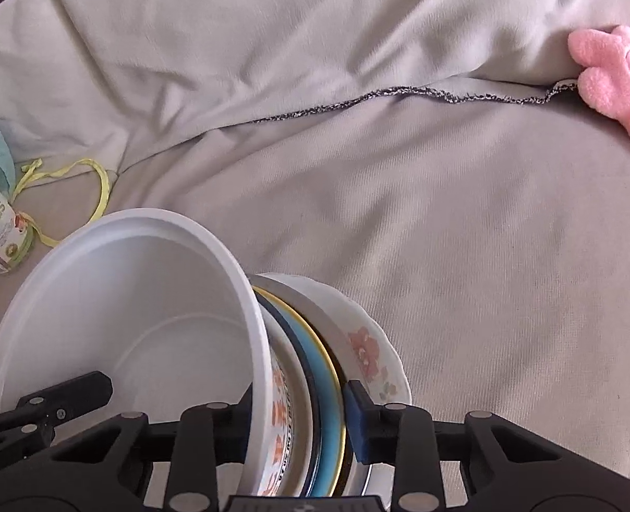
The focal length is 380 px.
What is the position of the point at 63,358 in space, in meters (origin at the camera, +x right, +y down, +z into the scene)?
(-0.112, 0.043, 0.143)

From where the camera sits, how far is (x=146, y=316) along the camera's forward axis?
161 millimetres

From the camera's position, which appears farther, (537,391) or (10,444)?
(537,391)

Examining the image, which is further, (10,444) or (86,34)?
(86,34)

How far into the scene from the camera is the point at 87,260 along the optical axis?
0.457 ft

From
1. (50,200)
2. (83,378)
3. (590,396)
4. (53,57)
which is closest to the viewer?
(83,378)

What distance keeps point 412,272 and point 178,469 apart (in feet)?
0.771

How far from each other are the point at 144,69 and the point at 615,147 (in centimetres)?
52.8

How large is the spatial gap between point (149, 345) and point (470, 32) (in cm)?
39.6

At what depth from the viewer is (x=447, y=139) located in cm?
33.5

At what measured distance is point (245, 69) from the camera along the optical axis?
40.7 cm

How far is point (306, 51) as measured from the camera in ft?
1.253

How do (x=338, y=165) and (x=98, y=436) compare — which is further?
(x=338, y=165)

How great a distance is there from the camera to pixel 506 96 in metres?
0.362

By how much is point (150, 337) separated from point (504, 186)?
0.285m

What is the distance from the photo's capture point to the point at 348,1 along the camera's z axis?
33.3 centimetres

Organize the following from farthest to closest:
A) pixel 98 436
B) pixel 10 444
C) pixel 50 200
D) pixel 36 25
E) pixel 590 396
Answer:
pixel 50 200, pixel 36 25, pixel 590 396, pixel 10 444, pixel 98 436

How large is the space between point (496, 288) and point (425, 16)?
27.4 cm

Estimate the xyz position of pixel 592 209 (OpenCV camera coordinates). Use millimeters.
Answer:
(235, -46, 270)

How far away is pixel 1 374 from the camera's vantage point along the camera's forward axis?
0.422ft

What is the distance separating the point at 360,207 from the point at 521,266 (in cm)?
13.4

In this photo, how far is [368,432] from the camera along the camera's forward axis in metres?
0.091

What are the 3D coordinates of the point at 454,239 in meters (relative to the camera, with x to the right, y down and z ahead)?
(0.104, -0.014, 0.281)
